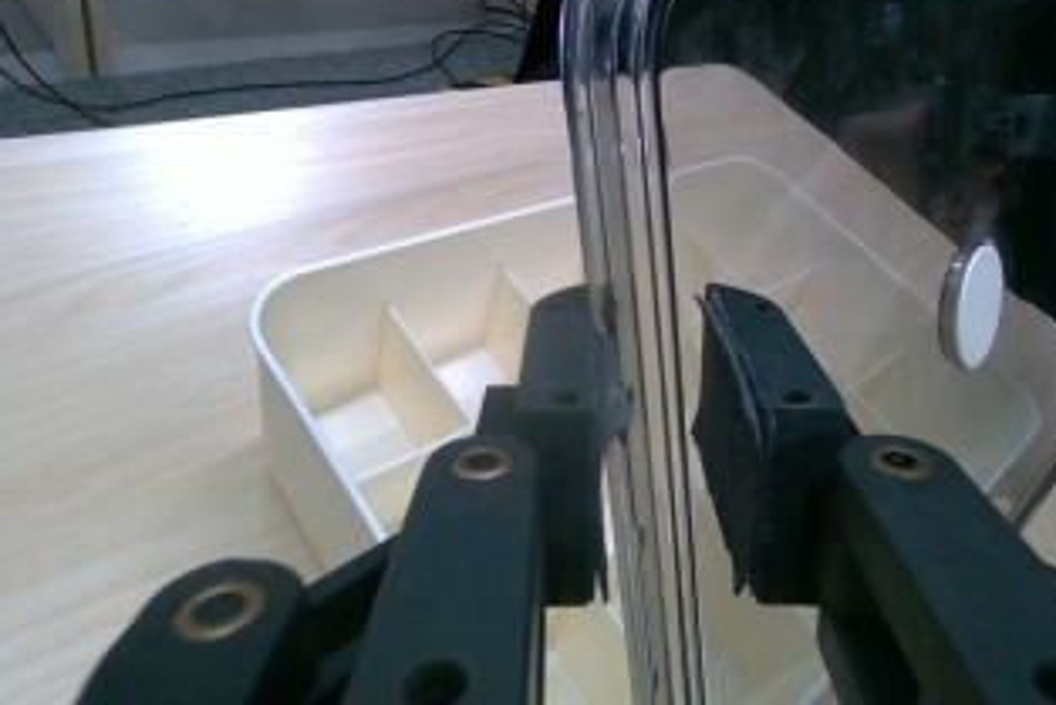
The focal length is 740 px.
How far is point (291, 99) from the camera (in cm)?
145.4
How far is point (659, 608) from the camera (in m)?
0.101
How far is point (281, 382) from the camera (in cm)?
21.8
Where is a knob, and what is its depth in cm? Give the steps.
Pixel: (973, 305)
Edges: (961, 366), (982, 236)
Size in the image = √((982 − 961)² + (366 − 236)²) = 132 px
Real size ≈ 5.0 cm
Depth = focal length × real size / size in the image = 740 × 5.0 / 132 = 28.0 cm
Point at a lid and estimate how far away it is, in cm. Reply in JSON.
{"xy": [862, 150], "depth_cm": 21.2}
